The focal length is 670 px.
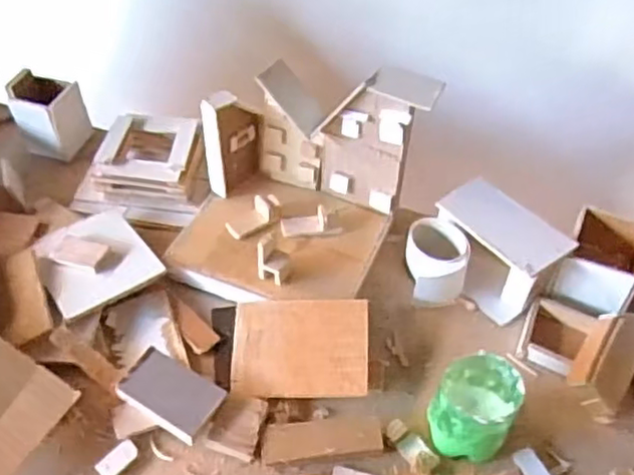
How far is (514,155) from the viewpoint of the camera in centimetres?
103.7

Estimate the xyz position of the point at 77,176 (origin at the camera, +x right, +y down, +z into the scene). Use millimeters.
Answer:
(-254, -64, 697)

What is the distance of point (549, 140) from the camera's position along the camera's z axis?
1.006 m

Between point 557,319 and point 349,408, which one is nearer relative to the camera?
point 349,408

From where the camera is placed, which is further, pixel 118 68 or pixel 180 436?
pixel 118 68

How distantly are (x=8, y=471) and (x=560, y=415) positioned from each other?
16.70 inches

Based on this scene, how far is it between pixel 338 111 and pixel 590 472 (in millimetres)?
349

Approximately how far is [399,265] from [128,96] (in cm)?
72.3

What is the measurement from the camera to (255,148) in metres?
0.666

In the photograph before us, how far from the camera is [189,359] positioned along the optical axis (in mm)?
552

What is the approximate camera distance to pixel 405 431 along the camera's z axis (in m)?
0.513

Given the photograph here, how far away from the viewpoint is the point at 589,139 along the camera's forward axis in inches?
38.83

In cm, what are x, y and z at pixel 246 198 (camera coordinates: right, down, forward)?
(-7.0, -3.8, 65.1)

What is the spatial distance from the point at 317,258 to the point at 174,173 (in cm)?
16.6

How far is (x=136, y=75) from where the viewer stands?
116.2cm

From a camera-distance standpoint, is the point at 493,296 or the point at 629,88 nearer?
the point at 493,296

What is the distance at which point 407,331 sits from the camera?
0.590 metres

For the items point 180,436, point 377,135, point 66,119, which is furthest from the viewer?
point 66,119

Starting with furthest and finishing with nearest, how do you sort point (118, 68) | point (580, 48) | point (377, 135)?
point (118, 68), point (580, 48), point (377, 135)

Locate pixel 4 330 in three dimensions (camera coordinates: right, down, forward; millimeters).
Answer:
(-259, 77, 544)

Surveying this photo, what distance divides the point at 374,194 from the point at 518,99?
494 mm

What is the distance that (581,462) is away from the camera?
1.693 ft

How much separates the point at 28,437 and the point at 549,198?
79.8cm
